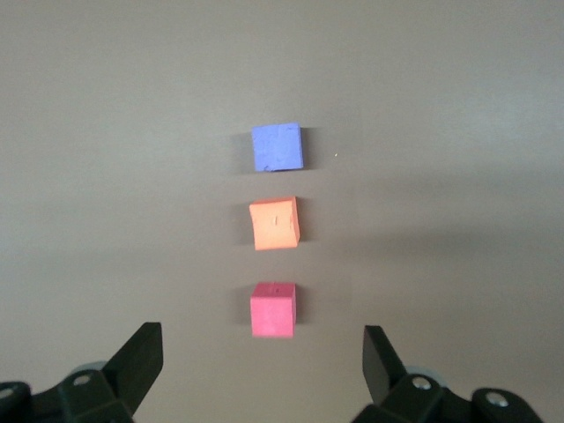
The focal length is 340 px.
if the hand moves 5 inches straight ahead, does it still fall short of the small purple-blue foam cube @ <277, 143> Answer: yes
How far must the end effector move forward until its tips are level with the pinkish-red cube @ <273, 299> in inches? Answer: 12.4 inches
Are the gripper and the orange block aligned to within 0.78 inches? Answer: no
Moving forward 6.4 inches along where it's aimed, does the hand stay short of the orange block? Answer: yes
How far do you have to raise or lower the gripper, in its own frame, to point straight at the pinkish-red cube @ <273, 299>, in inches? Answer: down by 3.4 inches
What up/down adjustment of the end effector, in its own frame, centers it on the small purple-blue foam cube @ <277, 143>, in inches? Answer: up by 5.2 inches
